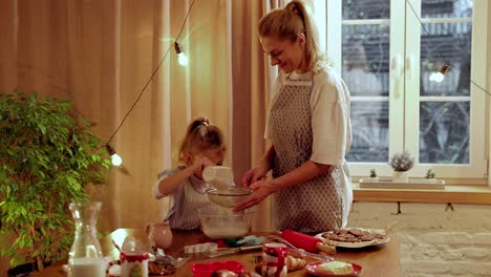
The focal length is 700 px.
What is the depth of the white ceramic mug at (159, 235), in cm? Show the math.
Endpoints: (163, 222), (163, 249)
True size ~ 8.4 cm
Size in pixels = 249 - 222 = 27 px
Depth = focal length * true size / size in pixels = 700 * 8.4 / 27 = 217.8 cm
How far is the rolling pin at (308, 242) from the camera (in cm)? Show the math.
Endpoints: (280, 235), (336, 250)
True size ~ 17.3 cm
Size in pixels = sqrt((336 - 280)**2 + (250 - 235)**2) = 58 px
Depth = focal length * true size / size in pixels = 700 * 17.3 / 58 = 208.8 cm
